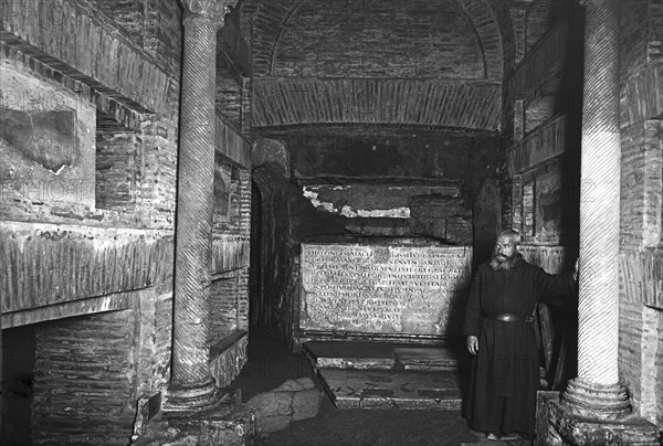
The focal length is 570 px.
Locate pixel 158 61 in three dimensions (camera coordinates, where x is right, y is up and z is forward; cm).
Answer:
(-146, 137, 480)

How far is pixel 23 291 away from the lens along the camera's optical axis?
3.26m

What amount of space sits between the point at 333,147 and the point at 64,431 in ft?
18.4

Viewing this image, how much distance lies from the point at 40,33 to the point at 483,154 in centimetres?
668

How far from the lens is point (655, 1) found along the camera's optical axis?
4328 millimetres

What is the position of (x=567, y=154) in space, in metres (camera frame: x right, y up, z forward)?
(2.50, 0.73, 6.02)

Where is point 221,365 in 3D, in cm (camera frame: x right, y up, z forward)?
(-127, -166, 658)

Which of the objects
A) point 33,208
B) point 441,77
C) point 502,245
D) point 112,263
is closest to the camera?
point 33,208

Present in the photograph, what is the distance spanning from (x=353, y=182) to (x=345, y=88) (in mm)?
1473

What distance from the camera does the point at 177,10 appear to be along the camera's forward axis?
5129 mm

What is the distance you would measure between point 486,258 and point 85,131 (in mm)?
6000

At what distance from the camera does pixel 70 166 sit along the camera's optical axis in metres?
3.92

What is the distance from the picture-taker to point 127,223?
14.8 feet

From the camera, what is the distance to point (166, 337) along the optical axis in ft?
16.4

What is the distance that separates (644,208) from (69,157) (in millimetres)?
4218

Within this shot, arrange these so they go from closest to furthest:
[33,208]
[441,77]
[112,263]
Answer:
[33,208], [112,263], [441,77]

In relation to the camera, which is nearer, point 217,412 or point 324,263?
point 217,412

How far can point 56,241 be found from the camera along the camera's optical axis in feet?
11.7

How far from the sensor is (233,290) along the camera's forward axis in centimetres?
775

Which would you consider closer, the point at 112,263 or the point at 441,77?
the point at 112,263

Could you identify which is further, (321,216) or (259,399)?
(321,216)

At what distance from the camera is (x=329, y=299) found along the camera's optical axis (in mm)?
8602

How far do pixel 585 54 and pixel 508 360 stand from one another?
277cm
